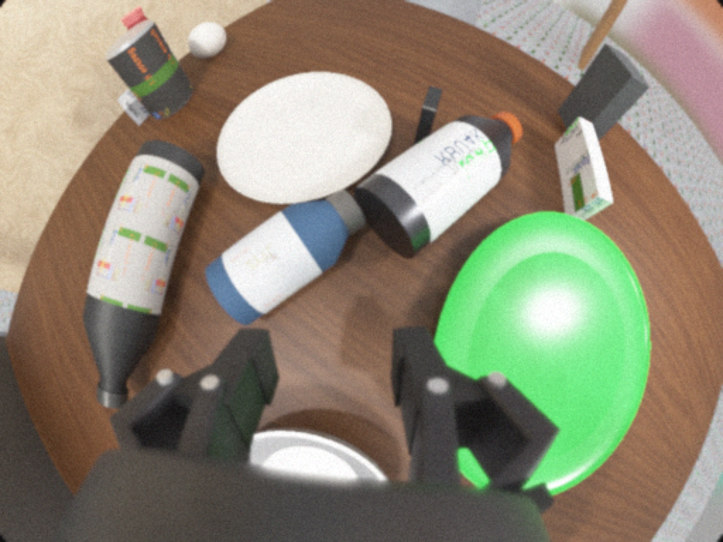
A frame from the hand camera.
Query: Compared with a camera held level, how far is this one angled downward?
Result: 77°
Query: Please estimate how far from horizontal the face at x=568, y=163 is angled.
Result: 90°
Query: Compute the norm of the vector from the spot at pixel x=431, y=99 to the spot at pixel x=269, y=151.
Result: 5.7 inches
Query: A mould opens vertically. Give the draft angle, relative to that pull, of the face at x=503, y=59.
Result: 90°
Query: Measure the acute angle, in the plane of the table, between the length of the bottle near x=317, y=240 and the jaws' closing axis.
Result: 35°
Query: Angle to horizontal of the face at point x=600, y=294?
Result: 0°
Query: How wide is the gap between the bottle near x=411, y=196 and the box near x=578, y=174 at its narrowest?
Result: 2.5 inches
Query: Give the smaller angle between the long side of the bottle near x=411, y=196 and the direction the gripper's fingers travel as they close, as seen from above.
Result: 39°
